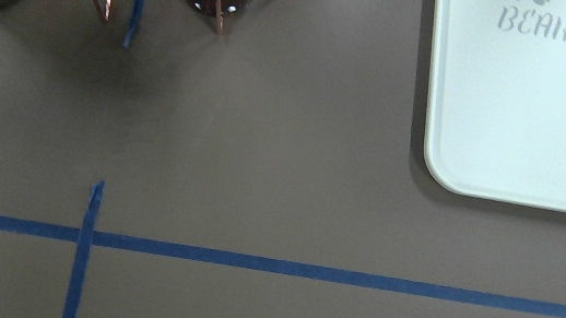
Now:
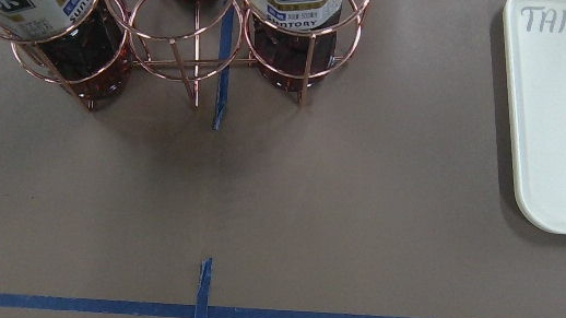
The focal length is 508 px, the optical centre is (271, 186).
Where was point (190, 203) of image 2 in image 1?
[87, 122]
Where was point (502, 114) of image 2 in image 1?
[423, 69]
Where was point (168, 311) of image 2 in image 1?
[50, 232]
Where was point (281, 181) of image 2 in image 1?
[188, 110]
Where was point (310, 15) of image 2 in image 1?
out of view
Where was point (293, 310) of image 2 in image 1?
[184, 244]
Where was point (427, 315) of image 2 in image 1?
[321, 261]
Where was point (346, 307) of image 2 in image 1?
[240, 246]
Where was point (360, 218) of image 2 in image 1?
[265, 157]
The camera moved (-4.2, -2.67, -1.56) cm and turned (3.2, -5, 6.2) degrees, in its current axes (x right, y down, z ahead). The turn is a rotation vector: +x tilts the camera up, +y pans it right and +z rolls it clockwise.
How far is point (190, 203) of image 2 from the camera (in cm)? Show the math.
Match in image 1: (87, 122)
Lens distortion: small
Corrected for the turn = (87, 122) rotated by (-3.2, 5, -6.2) degrees = (132, 169)
Parallax in x = 132 - 190 = -58 px
Pixels from centre = 132 - 271 = -139 px
Depth = (focal length * move right - pixels from centre * move ahead) / parallax = (508 * (-4.2) - (-139) * (-1.56)) / (-58) = (-2133.6 - 216.84) / (-58) = -2350.44 / (-58) = 40.5 cm
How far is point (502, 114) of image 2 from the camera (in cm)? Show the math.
Match in image 1: (423, 69)
Lens distortion: small
Corrected for the turn = (423, 69) rotated by (-3.2, 5, -6.2) degrees = (458, 77)
Parallax in x = 458 - 502 = -44 px
Pixels from centre = 458 - 271 = 187 px
Depth = (focal length * move right - pixels from centre * move ahead) / parallax = (508 * (-4.2) - 187 * (-1.56)) / (-44) = (-2133.6 - (-291.72)) / (-44) = -1841.88 / (-44) = 41.9 cm
